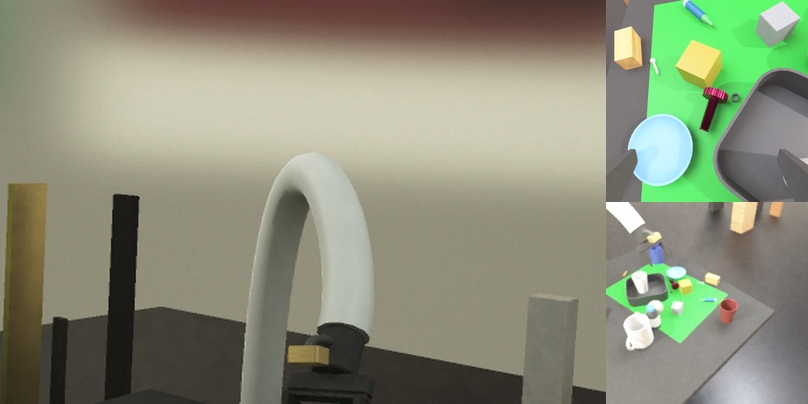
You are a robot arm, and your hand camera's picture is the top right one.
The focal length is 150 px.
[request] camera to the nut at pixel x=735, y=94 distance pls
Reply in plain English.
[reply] Roughly 24.4 cm from the viewpoint.
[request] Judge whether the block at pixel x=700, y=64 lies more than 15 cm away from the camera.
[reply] yep
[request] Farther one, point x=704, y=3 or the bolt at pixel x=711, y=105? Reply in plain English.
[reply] Point x=704, y=3 is further.
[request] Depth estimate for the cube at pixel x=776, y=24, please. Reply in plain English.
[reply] The camera is 22.9 cm from the cube at pixel x=776, y=24.
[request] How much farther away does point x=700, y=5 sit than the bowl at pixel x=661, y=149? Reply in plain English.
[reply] I'd say 7.9 cm.
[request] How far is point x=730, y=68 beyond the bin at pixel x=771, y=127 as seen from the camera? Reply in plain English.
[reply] by 3.8 cm
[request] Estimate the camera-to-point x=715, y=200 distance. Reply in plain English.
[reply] It's roughly 20.9 cm from the lens.
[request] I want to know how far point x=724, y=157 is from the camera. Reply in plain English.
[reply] 22.0 cm.
